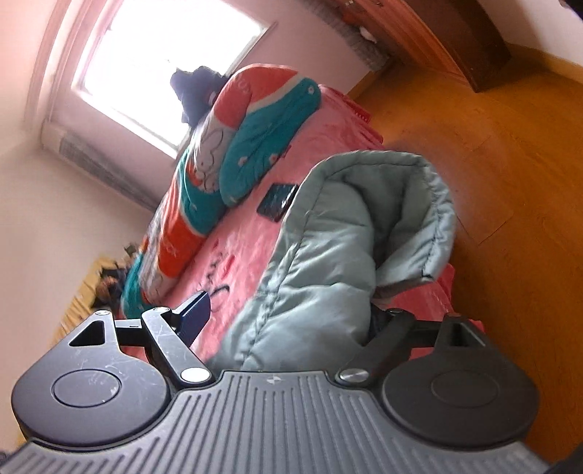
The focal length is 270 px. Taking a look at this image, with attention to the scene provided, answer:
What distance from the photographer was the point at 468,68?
71.6cm

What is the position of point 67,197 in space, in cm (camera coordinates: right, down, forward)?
(-206.3, -31.6, 206.8)

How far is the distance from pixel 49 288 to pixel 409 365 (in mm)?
2412

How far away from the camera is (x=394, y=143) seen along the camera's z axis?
1.18 meters

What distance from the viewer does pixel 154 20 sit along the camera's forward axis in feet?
4.92

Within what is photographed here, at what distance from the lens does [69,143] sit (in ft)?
6.56

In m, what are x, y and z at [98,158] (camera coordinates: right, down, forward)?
(-1.749, -0.706, 2.177)

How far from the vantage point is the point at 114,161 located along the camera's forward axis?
2.24 m

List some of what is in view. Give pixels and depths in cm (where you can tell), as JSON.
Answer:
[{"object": "dark phone", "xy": [278, 197], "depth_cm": 52.8}, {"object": "jacket", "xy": [346, 248]}]

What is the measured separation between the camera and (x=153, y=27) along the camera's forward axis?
5.048 feet

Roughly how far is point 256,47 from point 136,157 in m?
1.45

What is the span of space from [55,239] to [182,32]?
203.5 cm

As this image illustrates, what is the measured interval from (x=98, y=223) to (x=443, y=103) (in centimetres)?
279.4

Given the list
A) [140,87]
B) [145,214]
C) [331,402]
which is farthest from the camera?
[145,214]

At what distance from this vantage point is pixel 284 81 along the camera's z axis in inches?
24.61

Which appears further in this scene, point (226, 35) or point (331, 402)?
point (226, 35)

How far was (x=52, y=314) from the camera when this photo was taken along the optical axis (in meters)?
1.46

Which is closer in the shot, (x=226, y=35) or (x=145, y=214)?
(x=226, y=35)
